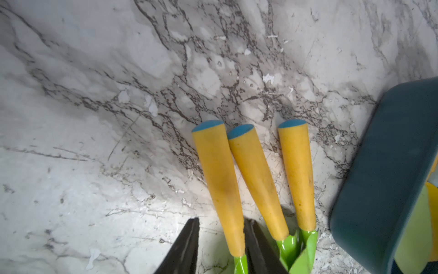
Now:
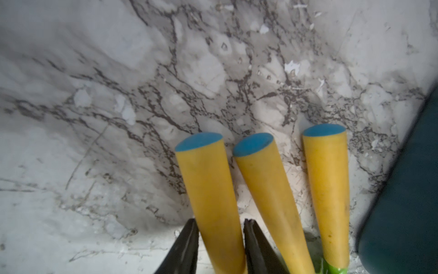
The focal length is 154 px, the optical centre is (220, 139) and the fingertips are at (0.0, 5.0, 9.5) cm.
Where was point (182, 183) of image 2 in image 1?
[188, 161]
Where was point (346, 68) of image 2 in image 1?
[309, 79]
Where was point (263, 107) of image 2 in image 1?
[247, 107]
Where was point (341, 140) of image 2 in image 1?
[303, 129]
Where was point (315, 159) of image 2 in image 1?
[286, 144]
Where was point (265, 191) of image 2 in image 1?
[248, 164]
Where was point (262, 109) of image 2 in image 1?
[247, 108]
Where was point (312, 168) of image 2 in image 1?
[284, 151]
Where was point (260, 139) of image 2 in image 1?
[245, 127]
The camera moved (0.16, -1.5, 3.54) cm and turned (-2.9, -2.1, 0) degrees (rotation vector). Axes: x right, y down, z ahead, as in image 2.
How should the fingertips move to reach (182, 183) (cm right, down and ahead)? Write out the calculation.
Match in image 1: (188, 161)
Lens distortion: small
Without the rotation = (188, 161) rotated by (2.9, 2.1, 0) degrees = (194, 153)
Parallax in y = 153 - 183 = -30 px
Pixels from centre = 153 - 139 = 14 px
Depth = (focal length × move down - pixels from centre × move ahead) / parallax = (154 × (-1.5) - 14 × 3.54) / (-30) = (-231 - 49.56) / (-30) = -280.56 / (-30) = 9.4 cm
Right of the camera ≈ -2.3 cm
Down from the camera ≈ 2.5 cm
From the fingertips = (right, down, depth) - fingertips = (-2.3, 2.5, 9.4) - (0.0, 5.0, 9.5) = (-2.3, -2.5, -0.1) cm
Would closing now pinch that exact spot? no
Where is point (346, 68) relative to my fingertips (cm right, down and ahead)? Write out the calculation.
Match in image 1: (309, 79)
Lens distortion: small
Without the rotation = (309, 79) rotated by (2.9, 2.1, 0) degrees = (319, 68)
Parallax in x = 319 - 346 = -27 px
Pixels from centre = 319 - 220 = 99 px
Depth = (focal length × move right - pixels from centre × move ahead) / parallax = (154 × 0.16 - 99 × 3.54) / (-27) = (24.64 - 350.46) / (-27) = -325.82 / (-27) = 12.1 cm
Right of the camera ≈ 9.9 cm
Down from the camera ≈ -5.2 cm
From the fingertips = (right, down, depth) - fingertips = (9.9, -5.2, 12.1) - (0.0, 5.0, 9.5) = (9.9, -10.2, 2.6) cm
Would closing now pinch that exact spot? no
